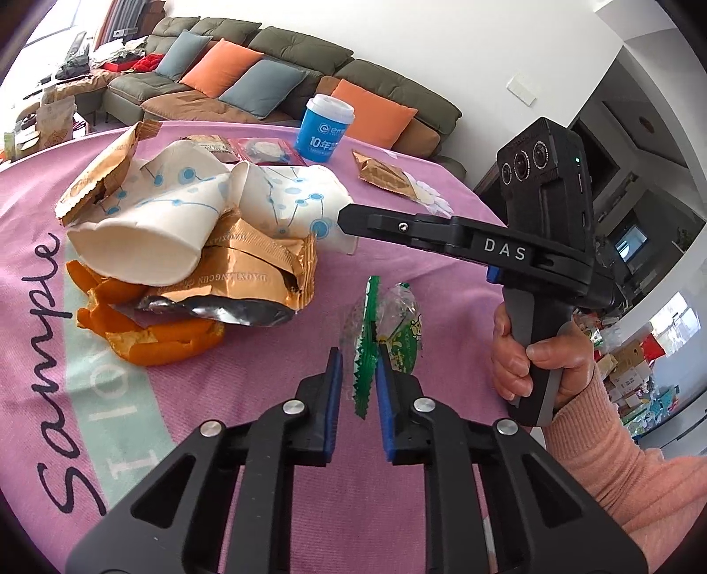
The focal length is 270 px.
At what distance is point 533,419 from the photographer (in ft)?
0.502

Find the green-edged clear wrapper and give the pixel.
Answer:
[389,336]

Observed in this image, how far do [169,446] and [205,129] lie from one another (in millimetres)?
285

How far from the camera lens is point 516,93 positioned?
1.083 meters

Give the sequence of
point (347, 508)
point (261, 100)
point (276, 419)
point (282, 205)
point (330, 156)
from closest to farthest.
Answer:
point (276, 419), point (347, 508), point (282, 205), point (330, 156), point (261, 100)

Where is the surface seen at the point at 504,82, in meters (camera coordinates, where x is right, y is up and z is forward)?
(0.855, 1.166, 1.068)

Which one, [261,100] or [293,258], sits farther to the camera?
[261,100]

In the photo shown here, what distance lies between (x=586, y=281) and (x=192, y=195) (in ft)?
0.645

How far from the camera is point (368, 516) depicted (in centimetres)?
9.1

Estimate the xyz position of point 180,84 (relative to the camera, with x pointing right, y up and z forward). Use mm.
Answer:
(-1099, 1242, 1062)

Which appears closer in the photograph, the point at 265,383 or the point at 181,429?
the point at 181,429

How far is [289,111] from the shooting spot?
4.004ft

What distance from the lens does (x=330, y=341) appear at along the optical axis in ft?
0.490

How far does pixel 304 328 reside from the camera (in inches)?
5.79

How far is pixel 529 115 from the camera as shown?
3.724ft

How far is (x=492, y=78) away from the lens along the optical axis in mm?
1081

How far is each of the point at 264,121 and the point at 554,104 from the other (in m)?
1.659

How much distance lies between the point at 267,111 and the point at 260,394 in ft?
4.678
